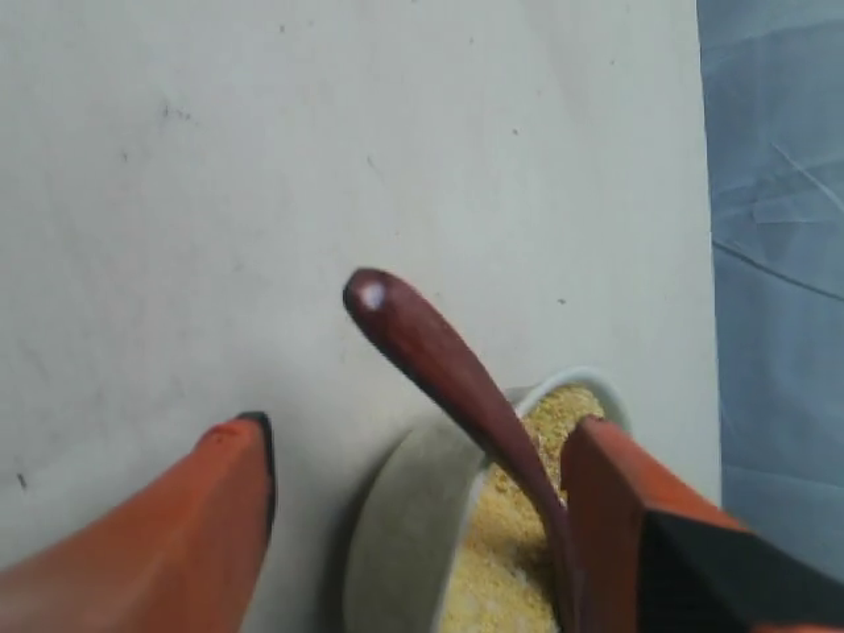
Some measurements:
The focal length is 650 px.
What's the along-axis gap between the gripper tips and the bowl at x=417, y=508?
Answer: around 2.8 cm
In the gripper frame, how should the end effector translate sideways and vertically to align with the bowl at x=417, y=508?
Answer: left: 0.2 cm, down: 3.4 cm
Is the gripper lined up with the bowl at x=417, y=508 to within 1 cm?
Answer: nope
